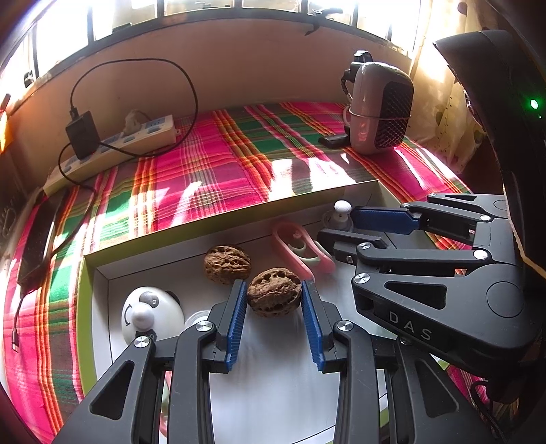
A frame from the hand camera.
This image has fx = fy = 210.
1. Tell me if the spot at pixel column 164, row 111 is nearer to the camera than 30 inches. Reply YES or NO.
YES.
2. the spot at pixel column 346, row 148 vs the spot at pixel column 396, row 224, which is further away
spot at pixel column 346, row 148
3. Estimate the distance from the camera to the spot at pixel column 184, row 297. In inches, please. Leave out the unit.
5.0
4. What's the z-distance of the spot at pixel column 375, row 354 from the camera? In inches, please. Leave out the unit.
2.5
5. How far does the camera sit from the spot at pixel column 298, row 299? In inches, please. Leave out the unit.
4.3
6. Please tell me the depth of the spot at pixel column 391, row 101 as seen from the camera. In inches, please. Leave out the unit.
7.5
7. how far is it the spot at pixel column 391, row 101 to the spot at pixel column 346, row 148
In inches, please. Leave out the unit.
3.8
